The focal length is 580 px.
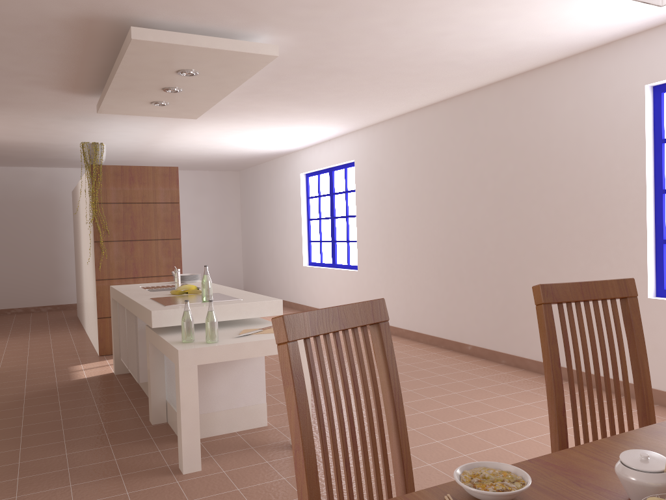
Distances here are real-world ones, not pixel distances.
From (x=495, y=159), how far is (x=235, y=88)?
2.35m

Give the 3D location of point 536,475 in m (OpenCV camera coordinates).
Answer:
(0.40, 0.44, 1.12)

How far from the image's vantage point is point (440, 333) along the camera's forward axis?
235 inches

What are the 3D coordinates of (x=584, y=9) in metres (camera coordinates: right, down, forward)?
(1.49, -1.43, 3.43)

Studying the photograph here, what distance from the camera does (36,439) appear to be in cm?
358

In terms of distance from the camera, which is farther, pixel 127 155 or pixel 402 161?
pixel 127 155

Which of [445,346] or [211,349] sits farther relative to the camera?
[445,346]

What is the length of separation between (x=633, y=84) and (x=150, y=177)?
4.66 m

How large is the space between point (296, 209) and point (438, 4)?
599cm

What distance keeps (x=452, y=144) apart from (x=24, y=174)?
7.70 meters

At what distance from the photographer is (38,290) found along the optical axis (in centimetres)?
998

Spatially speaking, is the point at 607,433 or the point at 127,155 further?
the point at 127,155

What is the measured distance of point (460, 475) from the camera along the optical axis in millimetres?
1069

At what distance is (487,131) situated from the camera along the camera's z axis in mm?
5226

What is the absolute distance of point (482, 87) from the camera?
525 centimetres

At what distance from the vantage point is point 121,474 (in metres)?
2.99

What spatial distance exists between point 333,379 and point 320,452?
2.14m

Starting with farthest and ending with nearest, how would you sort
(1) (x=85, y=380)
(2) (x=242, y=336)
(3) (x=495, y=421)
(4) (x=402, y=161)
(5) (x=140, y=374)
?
(4) (x=402, y=161) → (1) (x=85, y=380) → (5) (x=140, y=374) → (3) (x=495, y=421) → (2) (x=242, y=336)

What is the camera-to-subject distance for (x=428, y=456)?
3115 mm

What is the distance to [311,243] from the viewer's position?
29.7 feet

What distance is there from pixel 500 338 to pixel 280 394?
2.08 m

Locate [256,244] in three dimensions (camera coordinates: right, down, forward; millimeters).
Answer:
(-1439, -104, 10858)

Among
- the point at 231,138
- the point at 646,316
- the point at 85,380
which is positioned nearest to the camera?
the point at 646,316
